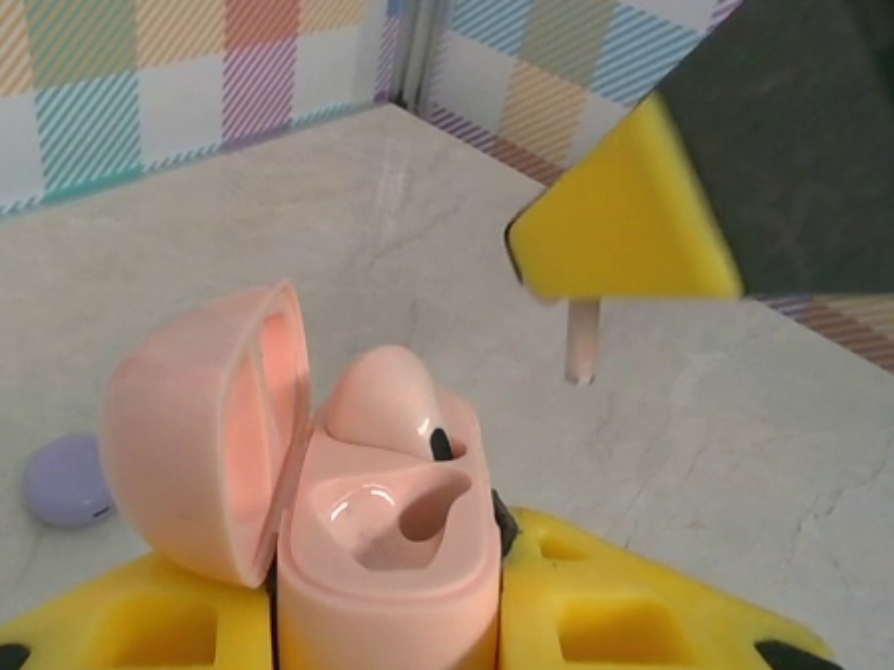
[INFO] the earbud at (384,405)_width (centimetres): 1.2
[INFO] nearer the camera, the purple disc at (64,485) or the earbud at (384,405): earbud
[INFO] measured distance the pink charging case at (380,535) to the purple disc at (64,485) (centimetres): 35.1
